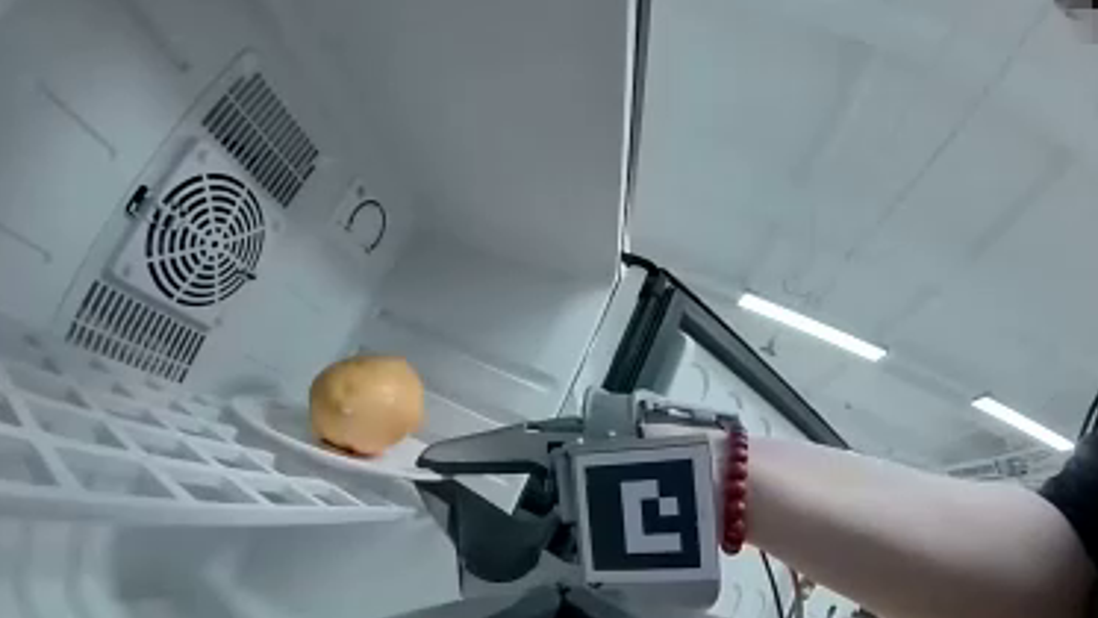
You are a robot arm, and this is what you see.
(1) The food at (366, 401): how wide?
Solution: 68 mm
(2) Checking: how far is the food at (366, 401) from my camera right now?
Solution: 250 mm
